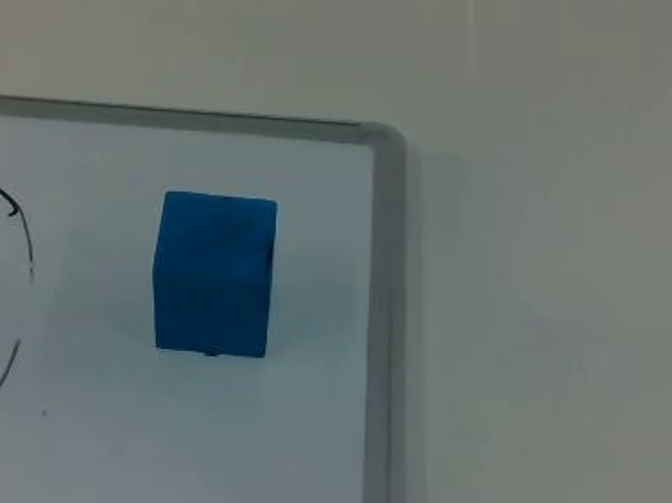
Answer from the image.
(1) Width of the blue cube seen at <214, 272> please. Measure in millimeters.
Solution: 49 millimeters
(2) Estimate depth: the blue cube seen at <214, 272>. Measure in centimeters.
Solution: 44.2 centimeters
